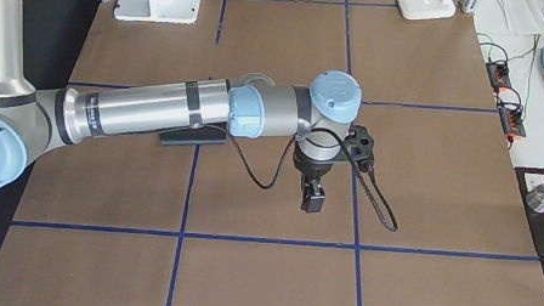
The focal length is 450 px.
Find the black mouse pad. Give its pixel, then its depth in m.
(191, 135), 1.151 m
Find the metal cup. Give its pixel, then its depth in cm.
(542, 198), 108.4 cm
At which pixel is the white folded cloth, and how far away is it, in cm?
(519, 11), 158.3 cm
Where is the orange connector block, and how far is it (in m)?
(509, 108), 1.300 m
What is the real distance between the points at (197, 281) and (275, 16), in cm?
83.2
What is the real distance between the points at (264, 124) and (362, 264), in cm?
51.4
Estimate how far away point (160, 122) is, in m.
0.756
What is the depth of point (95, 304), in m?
0.938
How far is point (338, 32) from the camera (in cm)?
139.3
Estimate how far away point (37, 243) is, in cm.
101.1
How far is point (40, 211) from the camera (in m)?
1.056
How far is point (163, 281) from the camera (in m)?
0.965
